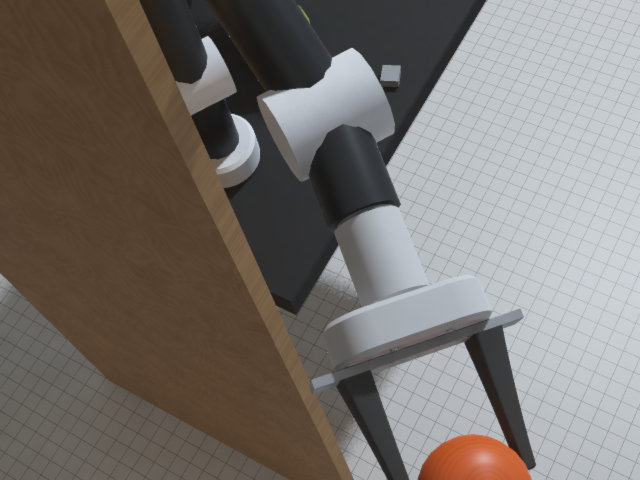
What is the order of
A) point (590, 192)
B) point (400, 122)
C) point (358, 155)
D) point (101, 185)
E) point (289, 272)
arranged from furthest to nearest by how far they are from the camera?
point (590, 192)
point (400, 122)
point (289, 272)
point (101, 185)
point (358, 155)

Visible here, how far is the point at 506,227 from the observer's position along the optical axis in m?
1.797

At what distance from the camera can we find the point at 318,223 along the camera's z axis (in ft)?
3.071

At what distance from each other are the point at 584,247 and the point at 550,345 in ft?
0.706

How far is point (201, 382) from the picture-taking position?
49.31 inches

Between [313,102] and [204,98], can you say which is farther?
[204,98]

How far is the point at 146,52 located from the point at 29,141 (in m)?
0.259

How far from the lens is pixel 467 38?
2.035 meters

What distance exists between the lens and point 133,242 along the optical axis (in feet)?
2.709

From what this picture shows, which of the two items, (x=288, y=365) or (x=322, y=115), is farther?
(x=288, y=365)

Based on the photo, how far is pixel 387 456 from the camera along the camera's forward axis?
49.5cm

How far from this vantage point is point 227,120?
915mm

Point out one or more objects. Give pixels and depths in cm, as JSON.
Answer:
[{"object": "block", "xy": [390, 75], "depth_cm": 100.0}]

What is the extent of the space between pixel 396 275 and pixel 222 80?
1.311ft

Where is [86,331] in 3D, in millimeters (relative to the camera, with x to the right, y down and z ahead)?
(-358, 140, 1397)

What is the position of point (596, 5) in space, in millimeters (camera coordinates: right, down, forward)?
(614, -521, 2027)

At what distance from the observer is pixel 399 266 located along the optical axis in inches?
20.31

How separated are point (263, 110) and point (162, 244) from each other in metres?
0.255
